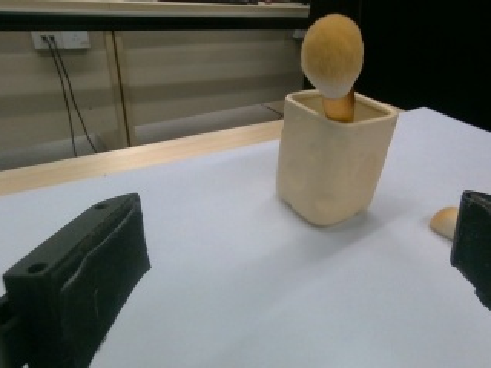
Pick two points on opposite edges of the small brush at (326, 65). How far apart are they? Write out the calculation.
Actual span ≈ 4.1 cm
Edge pixels: (301, 61), (360, 71)
Span in the image = sqrt((360 - 301)^2 + (71 - 61)^2) = 60 px
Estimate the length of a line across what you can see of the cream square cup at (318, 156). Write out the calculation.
Actual span ≈ 9.5 cm
Edge pixels: (280, 152), (382, 165)
Span in the image = sqrt((382 - 280)^2 + (165 - 152)^2) = 103 px
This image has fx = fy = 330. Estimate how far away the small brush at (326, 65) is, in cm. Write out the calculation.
Distance from the camera = focal length * actual span / span in the image = 330 * 4.1 / 60 = 22.5 cm
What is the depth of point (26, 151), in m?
1.42
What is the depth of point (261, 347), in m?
0.21
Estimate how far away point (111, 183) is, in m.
0.35
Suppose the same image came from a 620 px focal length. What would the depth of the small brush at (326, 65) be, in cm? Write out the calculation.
Distance from the camera = focal length * actual span / span in the image = 620 * 4.1 / 60 = 42.4 cm
